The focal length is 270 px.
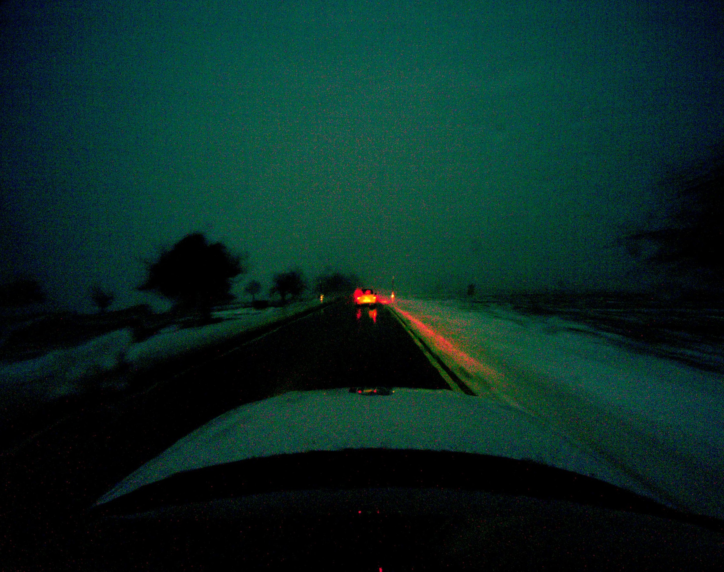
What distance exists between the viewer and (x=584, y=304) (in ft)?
63.5

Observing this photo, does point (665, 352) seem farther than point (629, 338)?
No

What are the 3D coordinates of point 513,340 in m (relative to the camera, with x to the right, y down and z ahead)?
(4.04, 1.52, 7.47)

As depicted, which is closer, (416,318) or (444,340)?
(444,340)

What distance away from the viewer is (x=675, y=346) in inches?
252

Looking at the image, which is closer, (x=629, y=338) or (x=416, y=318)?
(x=629, y=338)

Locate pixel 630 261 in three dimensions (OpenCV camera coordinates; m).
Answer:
(8.97, -0.77, 9.24)

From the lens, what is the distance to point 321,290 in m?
25.7

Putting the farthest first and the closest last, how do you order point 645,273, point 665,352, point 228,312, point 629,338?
point 228,312, point 645,273, point 629,338, point 665,352

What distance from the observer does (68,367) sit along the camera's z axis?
18.6 ft

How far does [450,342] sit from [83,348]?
11.6 meters

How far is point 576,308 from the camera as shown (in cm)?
1673

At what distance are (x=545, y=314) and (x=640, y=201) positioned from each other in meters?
6.49

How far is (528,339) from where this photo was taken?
25.3 feet

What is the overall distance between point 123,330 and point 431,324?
13.9 metres

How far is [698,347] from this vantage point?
6.27 metres

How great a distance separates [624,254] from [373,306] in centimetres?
1539

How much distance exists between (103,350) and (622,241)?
16.6m

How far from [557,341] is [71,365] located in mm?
11846

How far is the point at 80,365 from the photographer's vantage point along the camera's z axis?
584 centimetres

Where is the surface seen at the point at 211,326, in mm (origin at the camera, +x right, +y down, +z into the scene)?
(-6624, 1783, 11563)

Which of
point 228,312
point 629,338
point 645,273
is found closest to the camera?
point 629,338

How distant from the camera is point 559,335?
8.17 m
